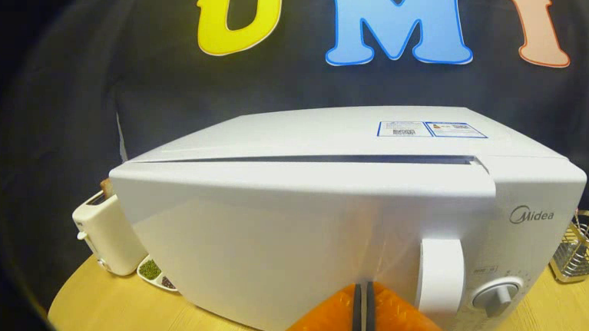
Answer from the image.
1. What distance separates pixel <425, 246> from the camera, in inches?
4.1 inches
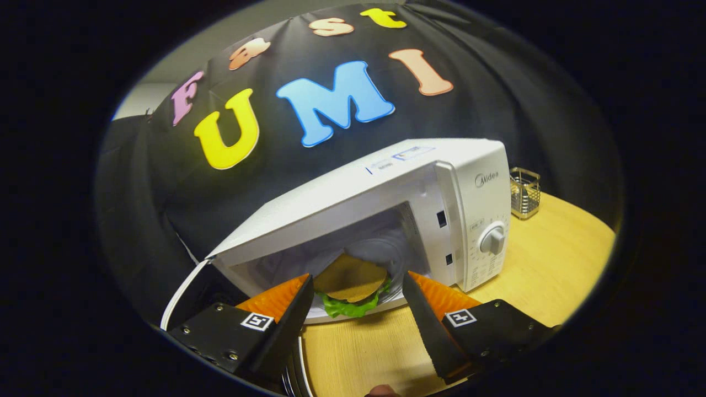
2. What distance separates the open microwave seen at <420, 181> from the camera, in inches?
5.8 inches
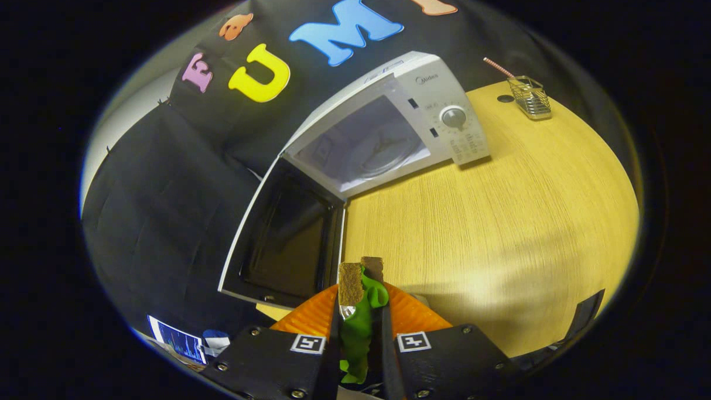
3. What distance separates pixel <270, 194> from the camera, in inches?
12.9 inches
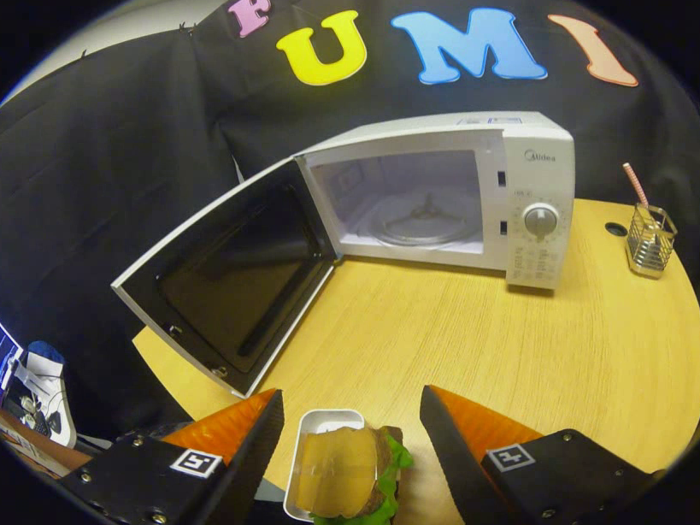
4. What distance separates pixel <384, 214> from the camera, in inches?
21.4 inches
